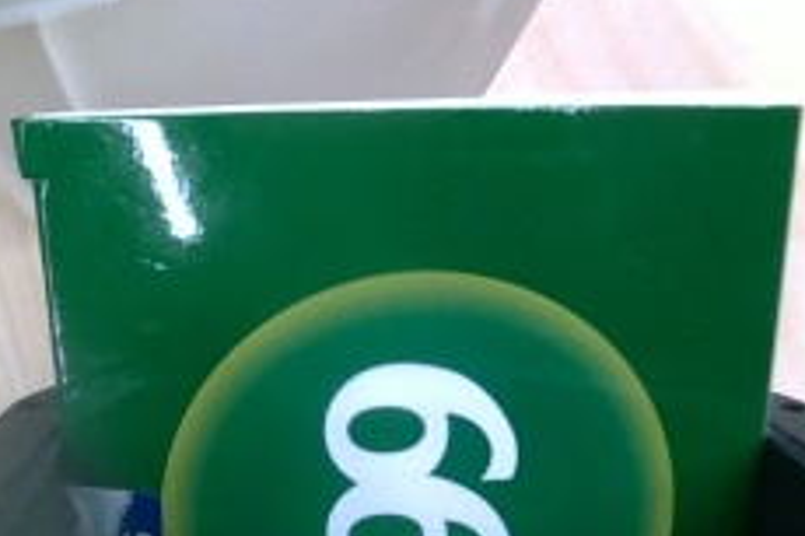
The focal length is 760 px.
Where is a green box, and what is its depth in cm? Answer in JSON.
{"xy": [418, 310], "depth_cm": 7.5}
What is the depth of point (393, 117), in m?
0.07
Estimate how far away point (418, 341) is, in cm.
7.6
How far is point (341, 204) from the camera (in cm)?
7.3
